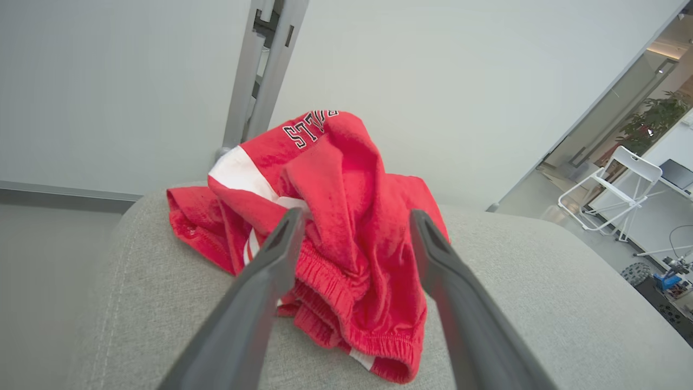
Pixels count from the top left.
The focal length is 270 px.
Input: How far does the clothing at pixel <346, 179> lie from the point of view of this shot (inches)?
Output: I'd say 7.6 in.
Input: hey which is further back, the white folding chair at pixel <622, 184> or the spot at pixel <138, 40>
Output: That would be the white folding chair at pixel <622, 184>.
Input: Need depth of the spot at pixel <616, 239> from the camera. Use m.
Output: 2.572 m from the camera.
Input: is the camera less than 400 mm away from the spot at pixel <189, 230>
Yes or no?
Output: Yes
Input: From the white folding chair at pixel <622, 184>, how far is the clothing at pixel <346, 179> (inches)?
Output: Around 140.7 in, point to point.
